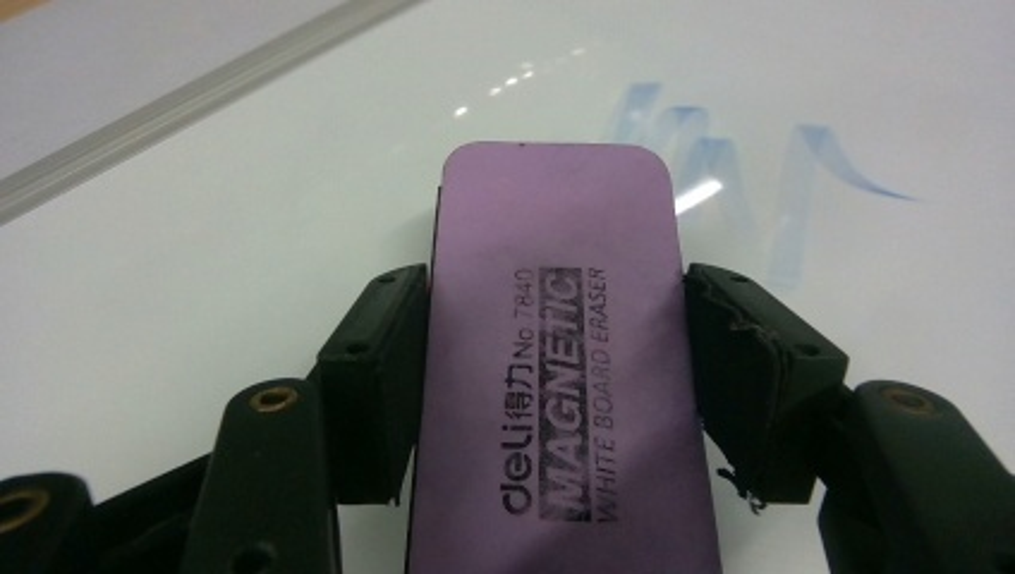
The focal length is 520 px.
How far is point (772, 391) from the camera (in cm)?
6.8
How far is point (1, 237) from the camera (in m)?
0.165
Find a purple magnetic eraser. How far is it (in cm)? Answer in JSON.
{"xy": [561, 474], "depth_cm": 7.8}
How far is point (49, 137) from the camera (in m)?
0.190
